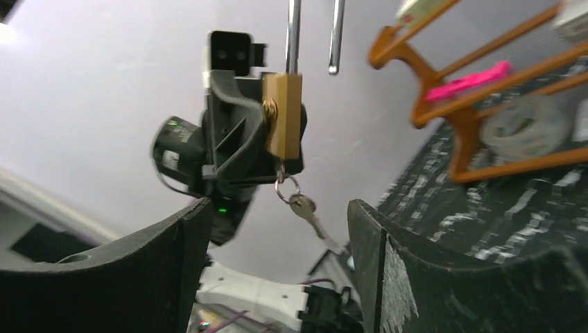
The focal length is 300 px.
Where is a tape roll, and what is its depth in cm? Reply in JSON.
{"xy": [525, 131], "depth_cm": 46.7}
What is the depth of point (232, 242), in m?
0.816
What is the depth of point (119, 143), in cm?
72.0
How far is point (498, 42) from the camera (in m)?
0.503
